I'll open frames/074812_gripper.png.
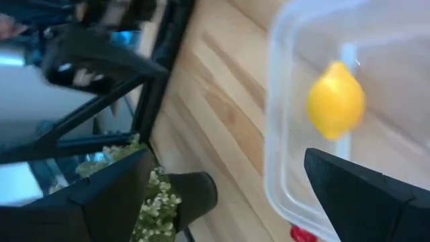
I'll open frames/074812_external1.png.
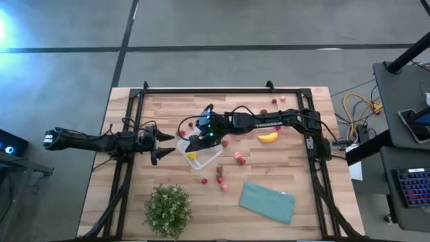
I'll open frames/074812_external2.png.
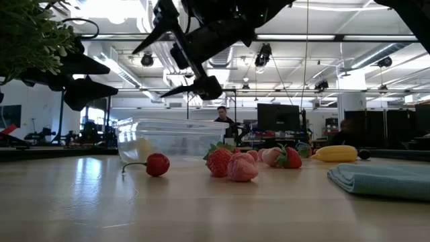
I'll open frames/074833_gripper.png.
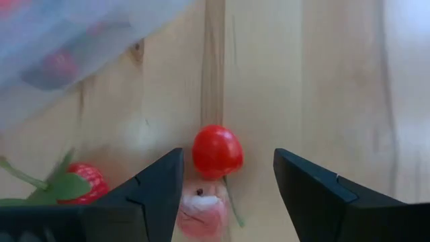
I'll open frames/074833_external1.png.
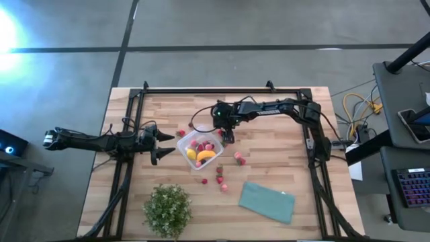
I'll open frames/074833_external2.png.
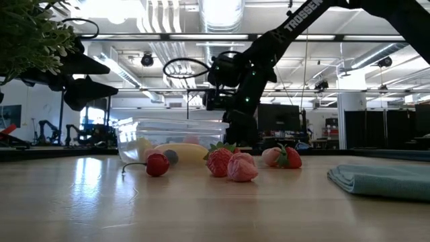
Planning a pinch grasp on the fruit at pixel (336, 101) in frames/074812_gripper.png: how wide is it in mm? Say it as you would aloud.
Forty-nine millimetres
